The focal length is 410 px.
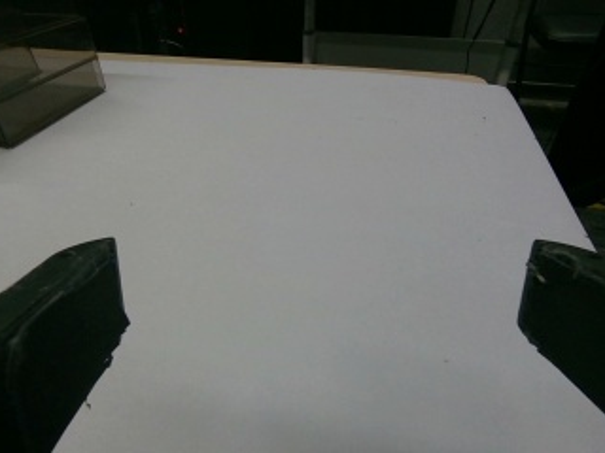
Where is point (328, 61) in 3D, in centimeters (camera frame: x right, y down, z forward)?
(8.9, -58.8, 146.3)

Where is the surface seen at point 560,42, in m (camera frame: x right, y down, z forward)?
(0.820, -0.587, 1.341)

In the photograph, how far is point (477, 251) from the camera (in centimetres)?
21.5

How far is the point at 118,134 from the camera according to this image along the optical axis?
323 mm

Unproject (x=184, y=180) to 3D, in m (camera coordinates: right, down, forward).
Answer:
(-0.079, -0.031, 0.269)

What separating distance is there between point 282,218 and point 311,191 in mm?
32

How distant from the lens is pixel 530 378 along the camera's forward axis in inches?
6.24

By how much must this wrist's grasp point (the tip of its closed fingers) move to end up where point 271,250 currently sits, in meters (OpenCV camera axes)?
(-0.020, 0.004, 0.102)

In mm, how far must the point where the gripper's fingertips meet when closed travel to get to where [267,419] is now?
68

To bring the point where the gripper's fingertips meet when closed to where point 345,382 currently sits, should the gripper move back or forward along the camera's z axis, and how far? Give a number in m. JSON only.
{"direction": "forward", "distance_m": 0.043}

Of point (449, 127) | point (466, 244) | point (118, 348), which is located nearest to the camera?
point (118, 348)

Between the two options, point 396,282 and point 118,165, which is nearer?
point 396,282

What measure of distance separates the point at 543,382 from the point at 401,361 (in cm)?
5.2

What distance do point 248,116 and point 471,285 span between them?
23.6cm

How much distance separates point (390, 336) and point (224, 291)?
0.08 meters

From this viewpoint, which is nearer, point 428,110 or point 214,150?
point 214,150

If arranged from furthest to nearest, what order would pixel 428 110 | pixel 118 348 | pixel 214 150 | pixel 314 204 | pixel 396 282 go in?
pixel 428 110, pixel 214 150, pixel 314 204, pixel 396 282, pixel 118 348

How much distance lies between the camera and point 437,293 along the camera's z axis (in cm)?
19.3

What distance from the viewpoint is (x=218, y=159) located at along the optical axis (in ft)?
0.96

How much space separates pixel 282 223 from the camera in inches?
9.16

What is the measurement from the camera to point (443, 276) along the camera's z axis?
201 millimetres

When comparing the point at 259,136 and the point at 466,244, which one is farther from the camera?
the point at 259,136

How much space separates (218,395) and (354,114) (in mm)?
271

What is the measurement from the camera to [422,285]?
196mm

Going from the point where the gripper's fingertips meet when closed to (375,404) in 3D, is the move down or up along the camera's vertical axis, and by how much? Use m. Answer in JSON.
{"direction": "down", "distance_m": 0.056}

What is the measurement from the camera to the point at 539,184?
0.883 feet

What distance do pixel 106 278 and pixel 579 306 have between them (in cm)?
8.8
